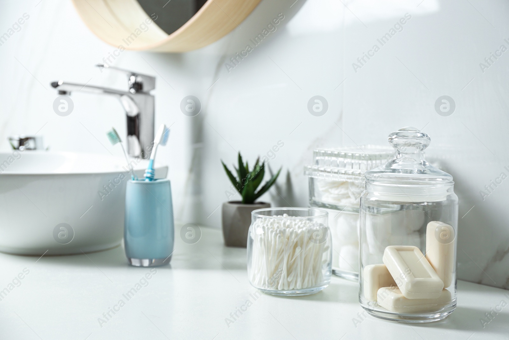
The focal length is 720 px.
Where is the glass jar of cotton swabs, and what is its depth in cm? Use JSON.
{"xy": [289, 251], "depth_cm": 77.3}
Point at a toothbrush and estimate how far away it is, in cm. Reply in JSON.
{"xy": [156, 142], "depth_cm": 92.9}
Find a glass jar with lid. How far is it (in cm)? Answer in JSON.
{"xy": [407, 236], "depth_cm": 72.5}
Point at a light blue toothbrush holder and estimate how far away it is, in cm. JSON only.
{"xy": [149, 223], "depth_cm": 88.9}
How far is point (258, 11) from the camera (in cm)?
103.7
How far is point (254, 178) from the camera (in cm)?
101.6
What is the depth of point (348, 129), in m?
0.936
